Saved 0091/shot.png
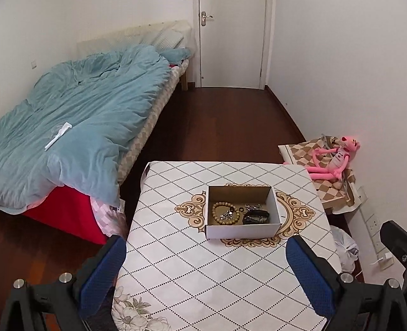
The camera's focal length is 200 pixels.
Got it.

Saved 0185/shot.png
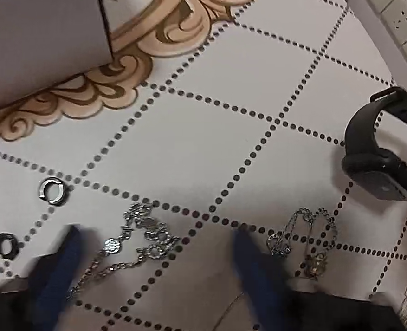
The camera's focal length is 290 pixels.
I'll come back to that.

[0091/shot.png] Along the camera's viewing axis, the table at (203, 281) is 38.1 cm out.
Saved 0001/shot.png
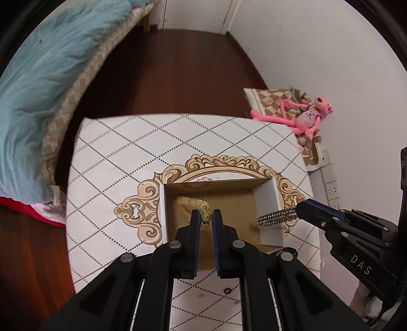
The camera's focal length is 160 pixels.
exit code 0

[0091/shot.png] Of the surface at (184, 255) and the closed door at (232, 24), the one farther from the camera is the closed door at (232, 24).
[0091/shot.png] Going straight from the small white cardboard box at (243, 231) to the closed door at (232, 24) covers 236.0 cm.
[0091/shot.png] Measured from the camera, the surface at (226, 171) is 64.4 cm away.
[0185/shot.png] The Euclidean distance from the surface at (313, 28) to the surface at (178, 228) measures 15.6 cm.
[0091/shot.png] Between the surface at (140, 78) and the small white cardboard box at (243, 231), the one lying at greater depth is the surface at (140, 78).
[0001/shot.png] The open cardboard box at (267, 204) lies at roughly 25.3 cm from the camera.
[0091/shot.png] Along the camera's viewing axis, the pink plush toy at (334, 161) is 87.9 cm out.
